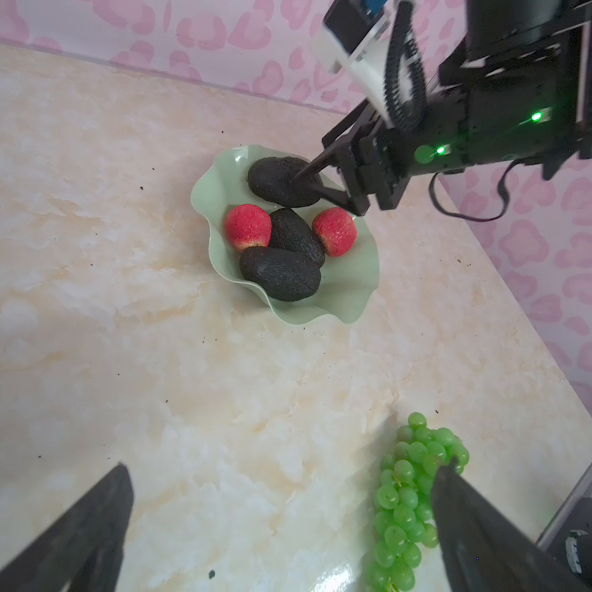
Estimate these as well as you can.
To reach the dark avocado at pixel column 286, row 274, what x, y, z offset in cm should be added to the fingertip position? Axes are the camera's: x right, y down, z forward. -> 0.7, -7.1, 25.9
